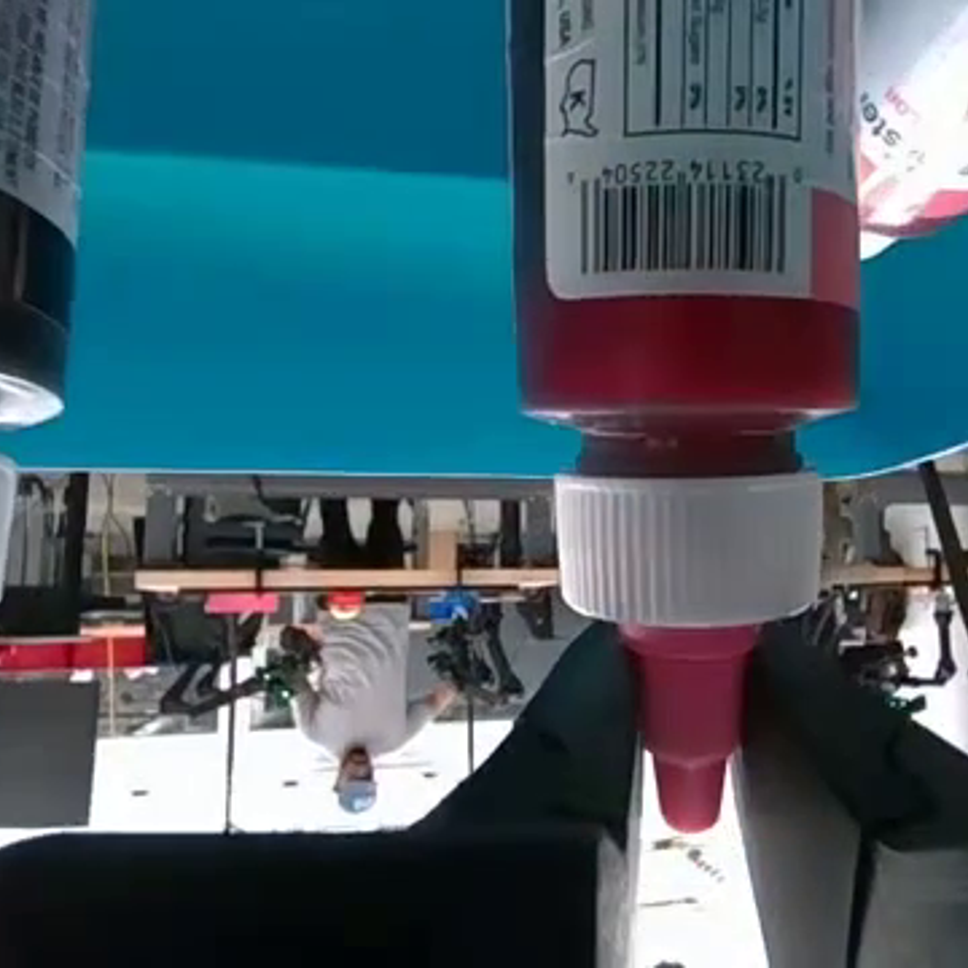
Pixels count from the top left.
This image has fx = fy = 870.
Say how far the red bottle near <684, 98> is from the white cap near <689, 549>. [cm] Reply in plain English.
Approximately 4.1 centimeters.
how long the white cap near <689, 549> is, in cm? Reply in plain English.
I make the white cap near <689, 549> about 2.7 centimeters.
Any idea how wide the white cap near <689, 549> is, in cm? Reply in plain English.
Best guess: 1.4 centimeters.
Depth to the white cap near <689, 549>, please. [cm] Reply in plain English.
It's 8.4 centimeters away.
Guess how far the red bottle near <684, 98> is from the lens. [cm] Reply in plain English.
I'd say 7.7 centimeters.
